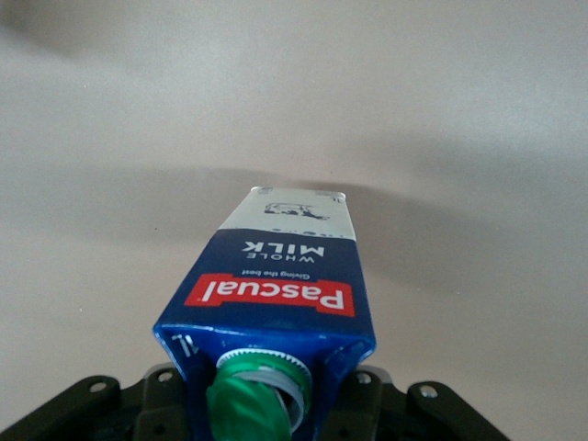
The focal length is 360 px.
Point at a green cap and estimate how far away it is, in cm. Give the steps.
Position in the image: (248, 408)
Edge pixels: (207, 395), (310, 395)
Span in the image = 310 - 207 = 103 px
Actual span ≈ 3.2 cm
Distance from the camera = focal length · actual span / span in the image = 360 · 3.2 / 103 = 11.2 cm
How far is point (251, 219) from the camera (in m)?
0.191
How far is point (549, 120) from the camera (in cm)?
34.8
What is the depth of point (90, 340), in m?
0.457
